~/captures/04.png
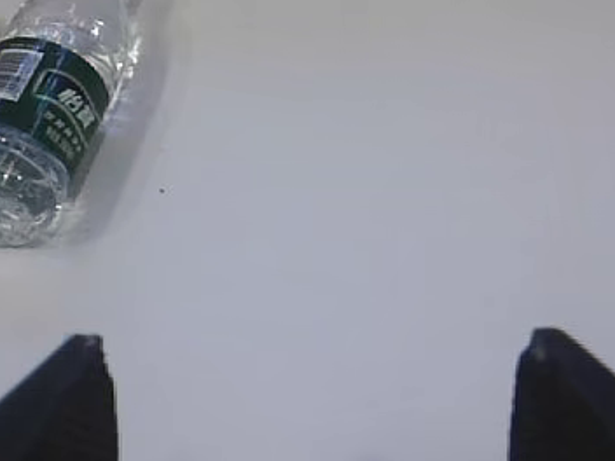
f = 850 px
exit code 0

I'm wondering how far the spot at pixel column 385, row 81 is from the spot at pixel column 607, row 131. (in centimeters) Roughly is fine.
11 cm
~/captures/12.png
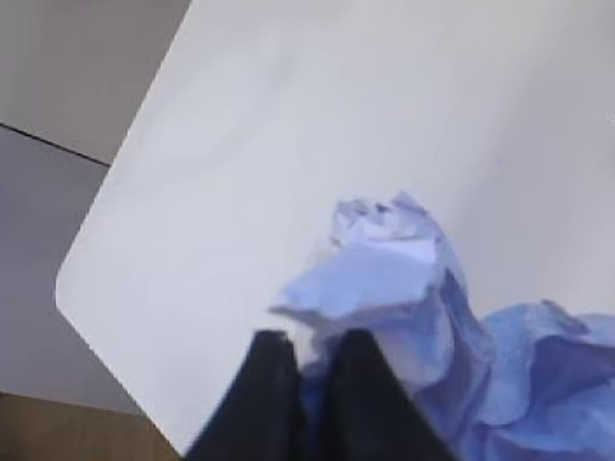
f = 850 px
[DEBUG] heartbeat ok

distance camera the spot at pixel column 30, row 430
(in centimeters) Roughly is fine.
239 cm
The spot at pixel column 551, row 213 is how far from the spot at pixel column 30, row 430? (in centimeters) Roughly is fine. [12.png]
222 cm
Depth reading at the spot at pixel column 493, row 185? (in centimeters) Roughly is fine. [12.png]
46 cm
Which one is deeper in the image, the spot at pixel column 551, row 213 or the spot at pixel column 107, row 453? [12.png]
the spot at pixel column 107, row 453
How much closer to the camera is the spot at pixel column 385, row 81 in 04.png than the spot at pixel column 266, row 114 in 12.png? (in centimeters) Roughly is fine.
18 cm
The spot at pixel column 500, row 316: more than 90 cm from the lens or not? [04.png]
no
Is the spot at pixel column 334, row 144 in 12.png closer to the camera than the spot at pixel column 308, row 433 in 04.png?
no
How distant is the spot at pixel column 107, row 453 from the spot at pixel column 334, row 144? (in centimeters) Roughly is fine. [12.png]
172 cm
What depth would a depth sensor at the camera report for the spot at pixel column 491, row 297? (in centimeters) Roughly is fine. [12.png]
44 cm
